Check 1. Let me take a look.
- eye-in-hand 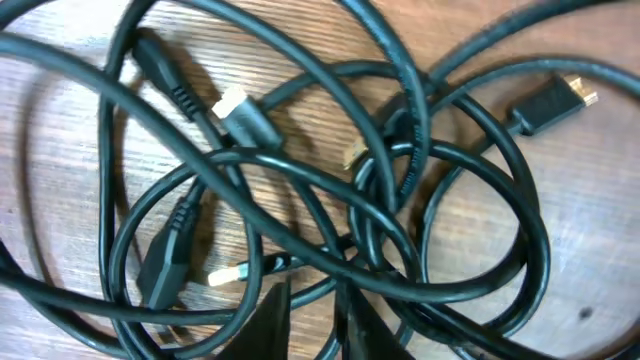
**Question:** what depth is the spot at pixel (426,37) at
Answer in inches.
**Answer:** 5.0 in.

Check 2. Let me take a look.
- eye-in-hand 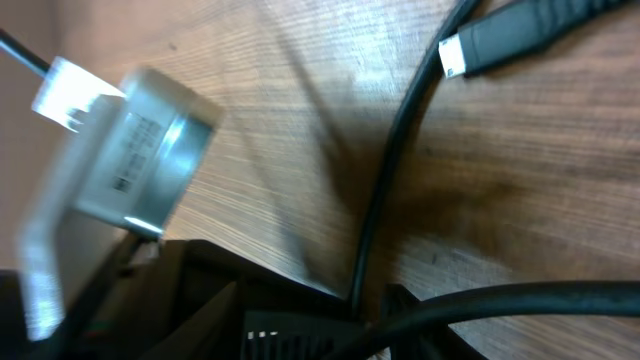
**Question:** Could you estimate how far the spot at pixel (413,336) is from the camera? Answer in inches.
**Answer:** 2.8 in.

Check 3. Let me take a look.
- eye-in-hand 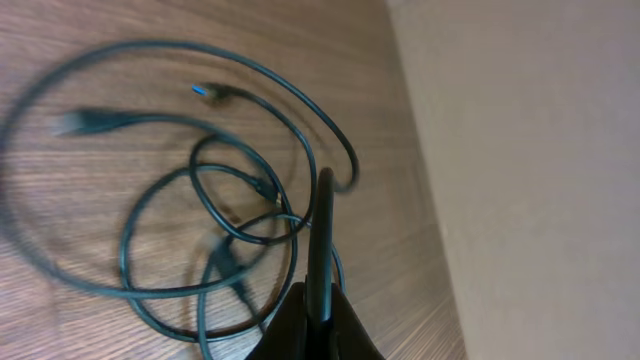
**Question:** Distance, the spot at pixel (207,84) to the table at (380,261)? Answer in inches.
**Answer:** 11.0 in.

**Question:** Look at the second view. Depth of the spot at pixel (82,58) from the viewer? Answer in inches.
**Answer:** 18.8 in.

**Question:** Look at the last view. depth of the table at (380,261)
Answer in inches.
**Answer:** 15.7 in.

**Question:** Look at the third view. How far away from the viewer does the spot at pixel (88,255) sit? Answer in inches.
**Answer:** 7.7 in.

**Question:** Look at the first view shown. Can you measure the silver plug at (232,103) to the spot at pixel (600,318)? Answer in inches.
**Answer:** 6.9 in.

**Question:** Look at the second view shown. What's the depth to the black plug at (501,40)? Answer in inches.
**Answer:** 3.5 in.

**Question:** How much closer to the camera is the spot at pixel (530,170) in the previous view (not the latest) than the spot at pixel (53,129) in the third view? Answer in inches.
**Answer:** 4.0 in.

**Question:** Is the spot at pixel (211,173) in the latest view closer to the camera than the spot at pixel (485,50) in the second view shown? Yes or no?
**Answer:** No.

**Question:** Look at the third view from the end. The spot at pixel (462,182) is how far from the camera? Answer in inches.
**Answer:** 5.2 in.

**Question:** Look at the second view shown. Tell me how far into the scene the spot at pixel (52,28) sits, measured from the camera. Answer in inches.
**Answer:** 23.5 in.

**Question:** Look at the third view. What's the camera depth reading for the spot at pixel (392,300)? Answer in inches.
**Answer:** 15.9 in.

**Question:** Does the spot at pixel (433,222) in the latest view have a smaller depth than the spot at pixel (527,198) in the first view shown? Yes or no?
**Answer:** No.

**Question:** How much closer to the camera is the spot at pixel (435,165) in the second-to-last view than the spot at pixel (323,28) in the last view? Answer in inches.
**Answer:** 11.3 in.

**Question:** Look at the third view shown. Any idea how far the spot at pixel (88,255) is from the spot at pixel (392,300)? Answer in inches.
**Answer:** 13.0 in.

